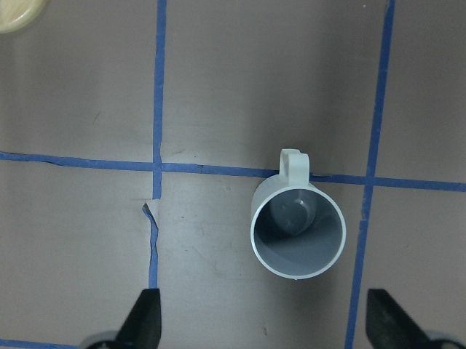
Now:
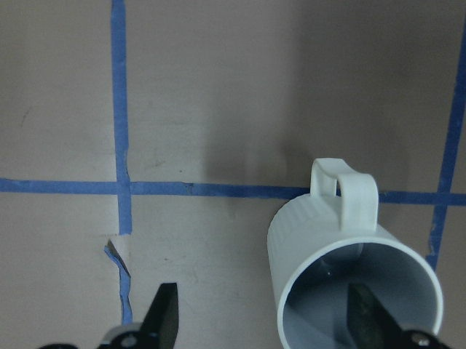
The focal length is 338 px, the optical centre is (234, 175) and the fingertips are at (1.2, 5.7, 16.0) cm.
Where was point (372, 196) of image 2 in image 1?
[306, 165]
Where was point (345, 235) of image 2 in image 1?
[289, 185]
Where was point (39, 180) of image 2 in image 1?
[102, 160]
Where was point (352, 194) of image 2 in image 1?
[293, 163]
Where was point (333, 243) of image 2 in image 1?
[281, 189]
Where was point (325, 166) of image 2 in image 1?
[284, 151]
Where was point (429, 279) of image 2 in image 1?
[338, 215]
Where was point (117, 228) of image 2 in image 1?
[151, 194]
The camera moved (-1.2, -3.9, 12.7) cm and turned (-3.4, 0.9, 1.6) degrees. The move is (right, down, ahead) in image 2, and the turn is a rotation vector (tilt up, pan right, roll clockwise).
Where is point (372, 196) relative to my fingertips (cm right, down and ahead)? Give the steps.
Match in image 1: (306, 165)
Lens distortion: small
Corrected for the turn = (306, 165) rotated by (3.4, -0.9, -1.6) degrees = (300, 143)
Parallax in x = 300 - 372 = -72 px
Pixels from centre = 300 - 234 = 66 px
Depth = (focal length × move right - pixels from centre × move ahead) / parallax = (338 × (-1.2) - 66 × 12.7) / (-72) = (-405.6 - 838.2) / (-72) = -1243.8 / (-72) = 17.3 cm
Right of the camera = (x - centre x) × depth / focal length = (372 - 234) × 17.3 / 338 = 7.1 cm
Down from the camera = (y - centre y) × depth / focal length = (196 - 175) × 17.3 / 338 = 1.1 cm
From the fingertips = (right, down, depth) - fingertips = (7.1, 1.1, 17.3) - (1.2, 5.7, 16.0) = (5.9, -4.6, 1.3) cm
Between the fingers? no
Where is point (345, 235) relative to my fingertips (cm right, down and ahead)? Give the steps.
Match in image 1: (289, 185)
Lens distortion: small
Corrected for the turn = (289, 185) rotated by (3.4, -0.9, -1.6) degrees = (284, 163)
Parallax in y = 163 - 235 = -72 px
Pixels from centre = 163 - 175 = -12 px
Depth = (focal length × move down - pixels from centre × move ahead) / parallax = (338 × (-3.9) - (-12) × 12.7) / (-72) = (-1318.2 - (-152.4)) / (-72) = -1165.8 / (-72) = 16.2 cm
Right of the camera = (x - centre x) × depth / focal length = (345 - 234) × 16.2 / 338 = 5.3 cm
Down from the camera = (y - centre y) × depth / focal length = (235 - 175) × 16.2 / 338 = 2.9 cm
From the fingertips = (right, down, depth) - fingertips = (5.3, 2.9, 16.2) - (1.2, 5.7, 16.0) = (4.1, -2.8, 0.2) cm
Between the fingers? no
